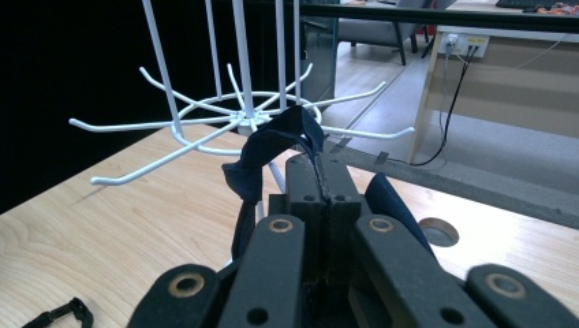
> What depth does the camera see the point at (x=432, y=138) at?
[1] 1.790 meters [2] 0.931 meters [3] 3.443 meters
[1]
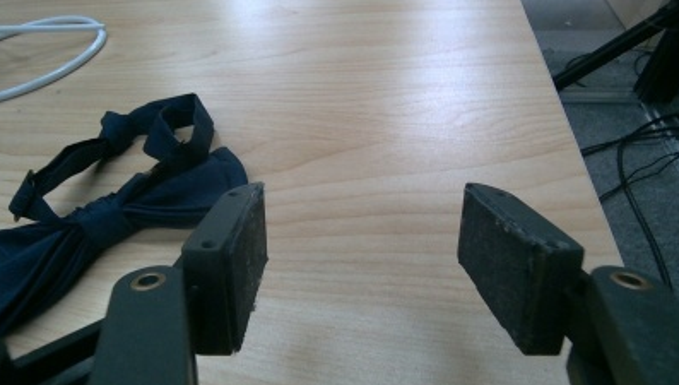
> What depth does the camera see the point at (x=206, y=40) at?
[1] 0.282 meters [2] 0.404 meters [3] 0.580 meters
[1]
